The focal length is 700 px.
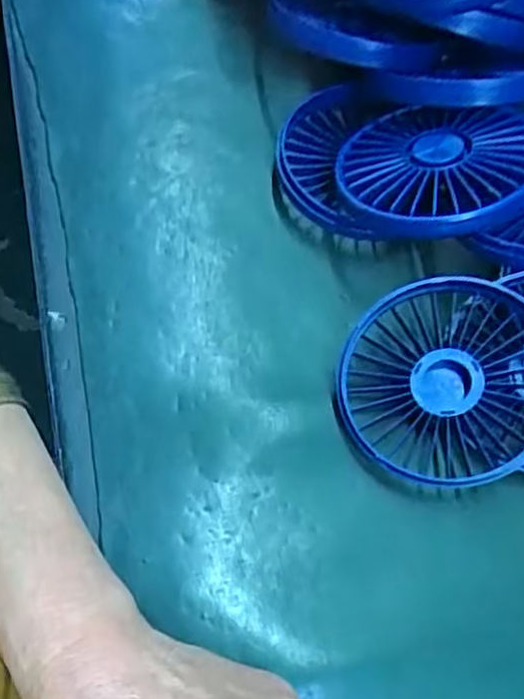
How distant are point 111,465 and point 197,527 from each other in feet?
0.151

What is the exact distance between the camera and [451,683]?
27.4 centimetres

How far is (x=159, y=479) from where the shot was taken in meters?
0.293

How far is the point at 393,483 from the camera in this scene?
12.16 inches

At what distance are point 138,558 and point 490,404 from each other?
0.538 feet

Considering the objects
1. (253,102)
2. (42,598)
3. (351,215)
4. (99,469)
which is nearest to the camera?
(42,598)

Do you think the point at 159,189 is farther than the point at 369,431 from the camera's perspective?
Yes

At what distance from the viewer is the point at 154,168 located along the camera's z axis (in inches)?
14.52

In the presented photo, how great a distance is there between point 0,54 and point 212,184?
987mm

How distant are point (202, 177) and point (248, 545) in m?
0.187

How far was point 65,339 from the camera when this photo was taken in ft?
1.055

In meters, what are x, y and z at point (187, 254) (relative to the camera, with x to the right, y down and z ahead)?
(-0.038, -0.044, 0.349)

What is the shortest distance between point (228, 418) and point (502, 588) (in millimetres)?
133

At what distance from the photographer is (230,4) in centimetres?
42.1

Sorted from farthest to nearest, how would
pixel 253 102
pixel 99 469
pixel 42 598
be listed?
pixel 253 102 → pixel 99 469 → pixel 42 598

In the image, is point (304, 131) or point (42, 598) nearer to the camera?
point (42, 598)

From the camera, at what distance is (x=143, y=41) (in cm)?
40.9

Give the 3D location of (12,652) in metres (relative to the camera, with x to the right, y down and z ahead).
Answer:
(-0.079, 0.096, 0.200)

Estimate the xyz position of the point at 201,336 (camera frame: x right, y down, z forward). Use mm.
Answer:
(-29, -4, 330)

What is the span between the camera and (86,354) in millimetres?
319

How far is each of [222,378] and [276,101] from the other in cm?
15.6

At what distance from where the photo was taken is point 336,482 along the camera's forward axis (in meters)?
0.307

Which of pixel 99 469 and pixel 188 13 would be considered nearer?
pixel 99 469
